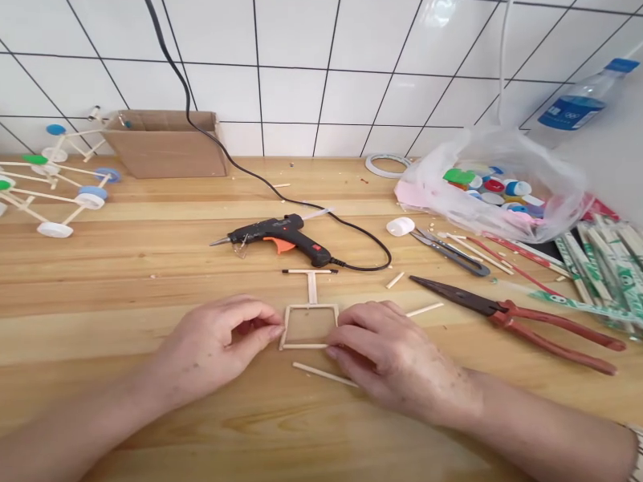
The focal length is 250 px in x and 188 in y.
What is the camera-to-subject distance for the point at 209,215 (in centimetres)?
35.4

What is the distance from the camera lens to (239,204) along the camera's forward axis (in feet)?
1.237

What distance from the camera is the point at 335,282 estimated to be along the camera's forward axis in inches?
12.04

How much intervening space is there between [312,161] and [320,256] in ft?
0.956

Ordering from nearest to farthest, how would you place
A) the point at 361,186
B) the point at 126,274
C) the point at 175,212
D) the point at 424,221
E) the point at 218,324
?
the point at 218,324 < the point at 126,274 < the point at 175,212 < the point at 424,221 < the point at 361,186

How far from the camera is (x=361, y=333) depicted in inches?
8.45

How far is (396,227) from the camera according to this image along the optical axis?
0.351m

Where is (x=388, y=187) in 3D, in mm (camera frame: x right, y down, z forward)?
(116, -125, 442)

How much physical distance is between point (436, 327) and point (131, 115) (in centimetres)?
56.1

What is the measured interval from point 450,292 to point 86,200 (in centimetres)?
50.3

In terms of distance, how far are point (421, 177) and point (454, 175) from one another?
0.109 m

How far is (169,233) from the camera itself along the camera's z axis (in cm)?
32.6

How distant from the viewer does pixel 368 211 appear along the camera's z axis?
40.1 cm

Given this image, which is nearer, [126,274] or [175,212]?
[126,274]

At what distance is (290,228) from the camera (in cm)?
32.3

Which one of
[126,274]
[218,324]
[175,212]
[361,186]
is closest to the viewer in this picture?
[218,324]

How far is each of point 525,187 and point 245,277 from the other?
0.483 metres

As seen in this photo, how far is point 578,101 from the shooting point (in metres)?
0.389

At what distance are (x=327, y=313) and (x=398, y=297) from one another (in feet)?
0.286

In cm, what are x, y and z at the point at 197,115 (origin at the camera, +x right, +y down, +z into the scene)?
(-19.6, -26.3, 36.7)

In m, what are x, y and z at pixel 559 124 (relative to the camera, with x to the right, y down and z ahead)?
(0.379, -0.248, 0.415)

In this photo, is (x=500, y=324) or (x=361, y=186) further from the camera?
(x=361, y=186)

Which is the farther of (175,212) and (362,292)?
(175,212)
